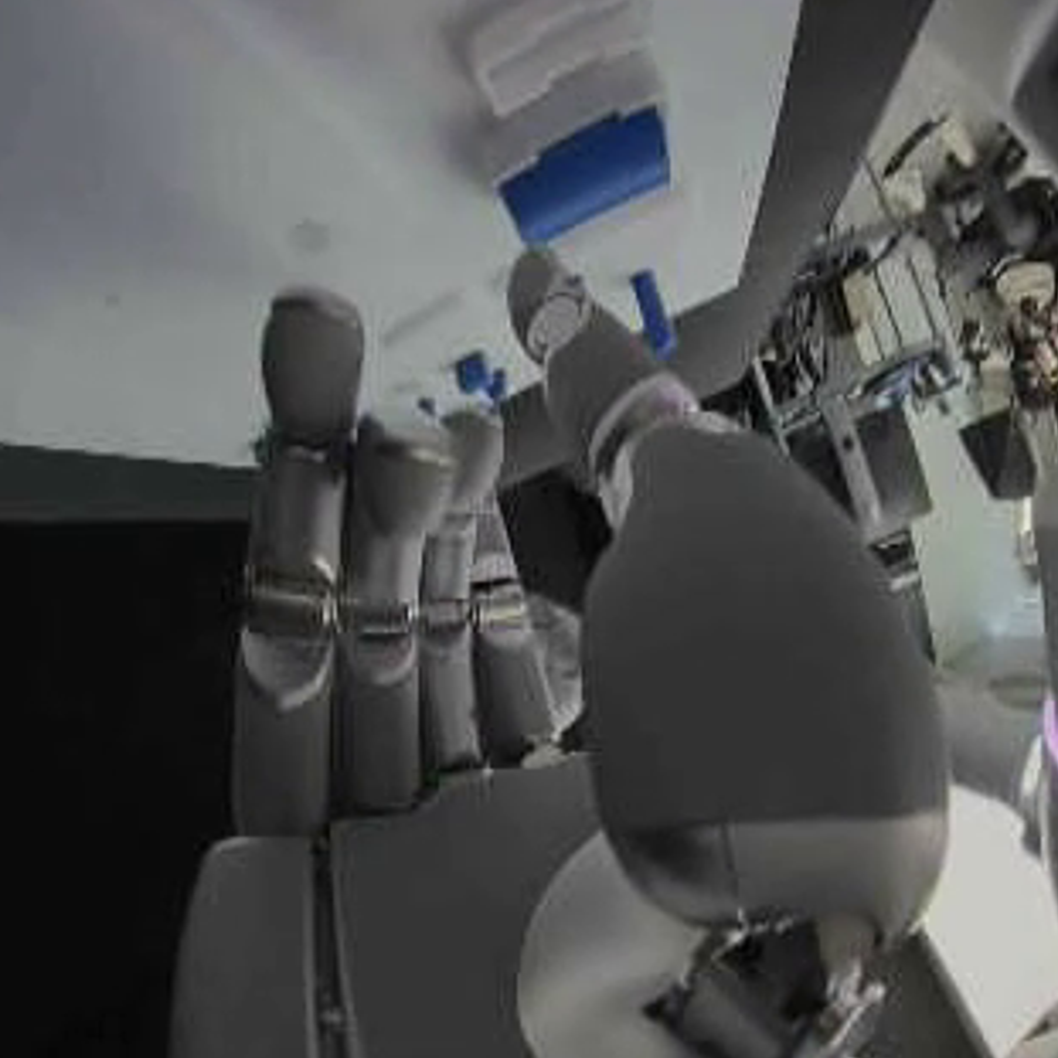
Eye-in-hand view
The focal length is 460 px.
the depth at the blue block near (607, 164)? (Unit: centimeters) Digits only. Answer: 13.9
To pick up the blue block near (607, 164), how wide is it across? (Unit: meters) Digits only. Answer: 0.023
